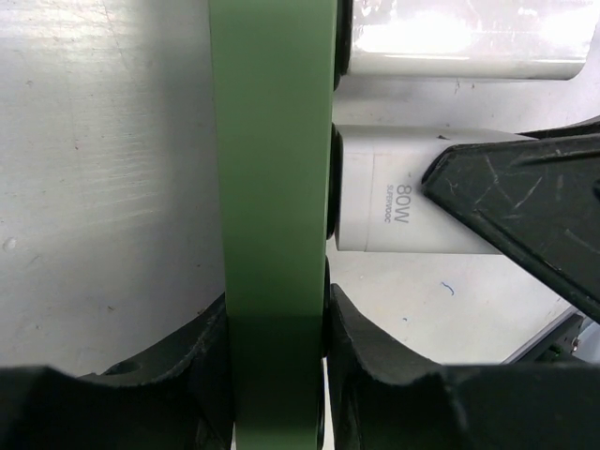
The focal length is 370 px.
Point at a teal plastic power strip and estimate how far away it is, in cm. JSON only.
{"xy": [272, 44], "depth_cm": 7.9}
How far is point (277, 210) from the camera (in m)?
0.092
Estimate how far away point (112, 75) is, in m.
0.103
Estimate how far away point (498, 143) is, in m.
0.081
